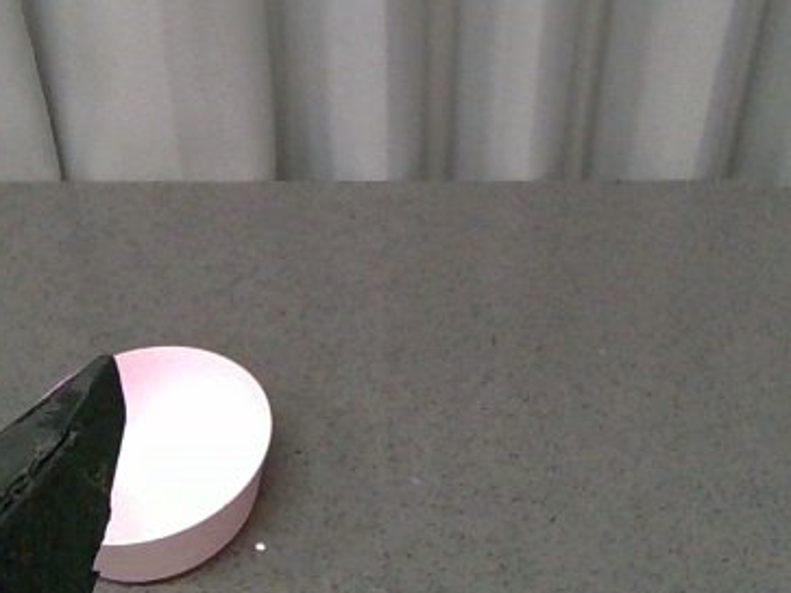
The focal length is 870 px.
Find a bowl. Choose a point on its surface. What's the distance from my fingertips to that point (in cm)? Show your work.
Where the fingertips would meet: at (459, 378), depth ≈ 10.0 cm
Bowl: at (199, 421), depth ≈ 46.9 cm
Forward = object depth − fingertip depth = 46.9 − 10.0 = 36.9 cm
Right of the fingertips ≈ -11.2 cm
Down from the fingertips ≈ 10.7 cm
Straight-line distance = √(forward² + right² + down²) = √(36.9² + (-11.2)² + 10.7²) = 40.0 cm
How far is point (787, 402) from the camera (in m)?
0.497
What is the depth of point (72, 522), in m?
0.086
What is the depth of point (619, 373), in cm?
51.5
